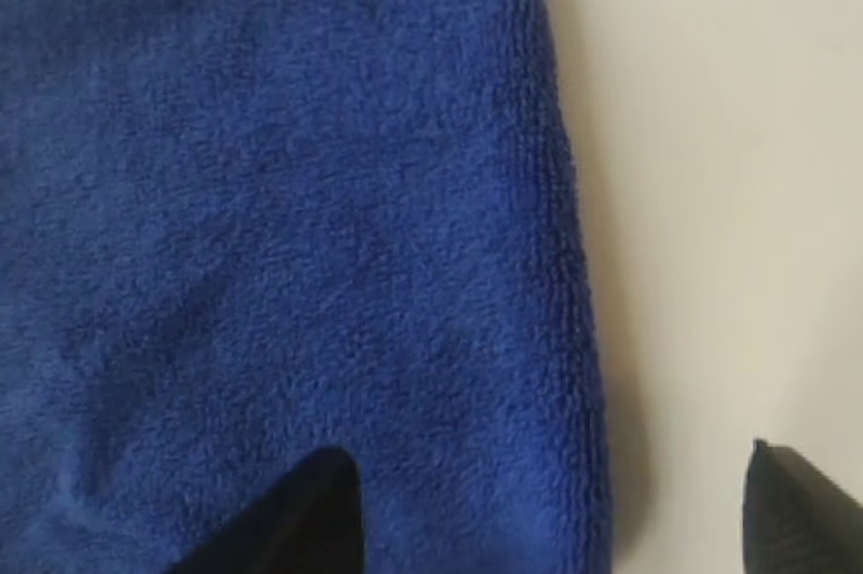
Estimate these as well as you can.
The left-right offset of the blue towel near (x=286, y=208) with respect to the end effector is 4.1cm left.
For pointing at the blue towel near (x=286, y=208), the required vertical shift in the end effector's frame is up.
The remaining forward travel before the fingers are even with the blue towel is 2.7cm.
